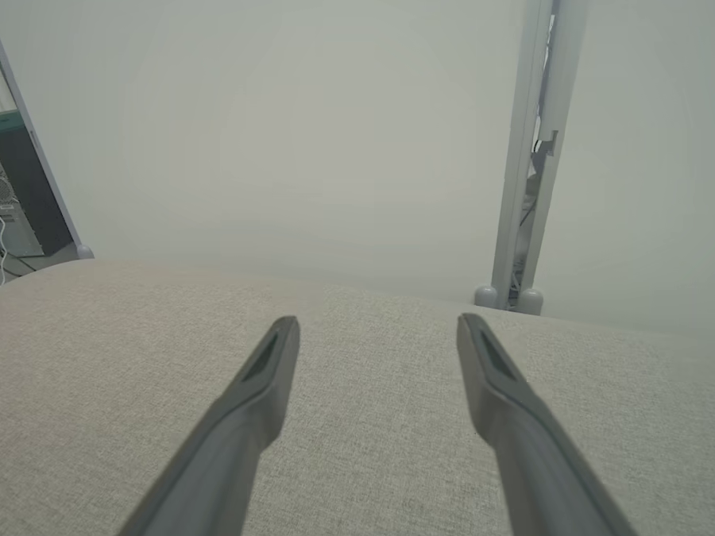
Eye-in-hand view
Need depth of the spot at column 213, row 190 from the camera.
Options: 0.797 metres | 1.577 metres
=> 0.797 metres
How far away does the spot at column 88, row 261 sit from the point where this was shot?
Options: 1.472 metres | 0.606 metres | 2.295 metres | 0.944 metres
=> 0.606 metres
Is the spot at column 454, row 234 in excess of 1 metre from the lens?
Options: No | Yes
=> No
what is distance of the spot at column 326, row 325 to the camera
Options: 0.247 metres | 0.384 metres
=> 0.384 metres
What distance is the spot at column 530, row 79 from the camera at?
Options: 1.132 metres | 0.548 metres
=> 0.548 metres
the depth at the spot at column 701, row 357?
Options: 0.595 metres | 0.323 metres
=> 0.323 metres
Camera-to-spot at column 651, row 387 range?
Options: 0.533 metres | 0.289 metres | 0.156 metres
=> 0.289 metres
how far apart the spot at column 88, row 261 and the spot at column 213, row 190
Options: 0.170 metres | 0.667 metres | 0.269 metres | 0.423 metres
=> 0.269 metres
